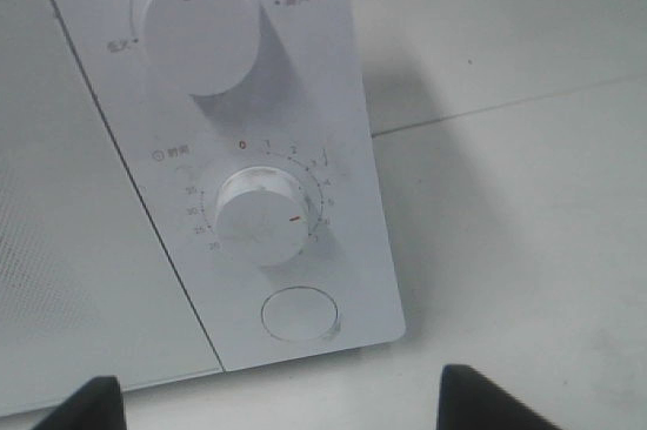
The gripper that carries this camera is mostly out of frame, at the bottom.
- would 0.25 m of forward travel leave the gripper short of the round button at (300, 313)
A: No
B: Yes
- A
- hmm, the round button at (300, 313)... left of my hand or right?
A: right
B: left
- A
